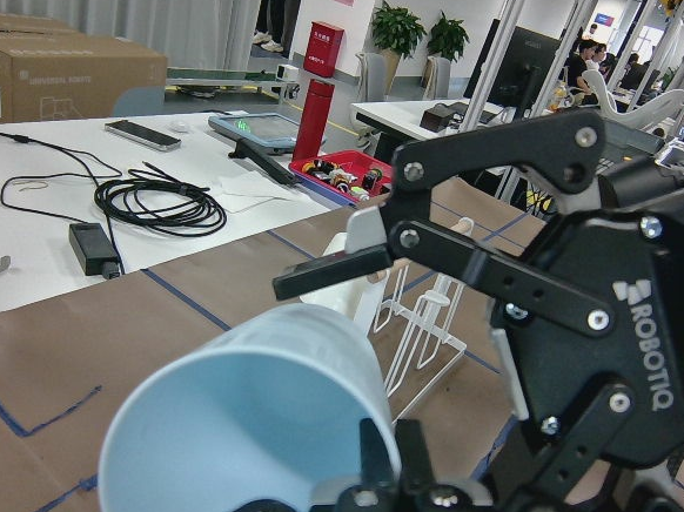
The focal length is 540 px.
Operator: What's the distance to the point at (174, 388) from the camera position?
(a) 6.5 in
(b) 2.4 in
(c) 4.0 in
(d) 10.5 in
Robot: a
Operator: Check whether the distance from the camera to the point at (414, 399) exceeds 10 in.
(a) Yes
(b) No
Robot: a
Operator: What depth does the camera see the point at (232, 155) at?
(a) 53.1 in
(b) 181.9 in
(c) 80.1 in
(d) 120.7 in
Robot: a
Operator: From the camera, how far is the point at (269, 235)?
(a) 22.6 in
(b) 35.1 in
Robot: b
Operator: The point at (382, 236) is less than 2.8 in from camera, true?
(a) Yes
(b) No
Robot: b
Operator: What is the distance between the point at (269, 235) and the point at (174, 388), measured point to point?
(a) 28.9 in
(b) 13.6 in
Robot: a
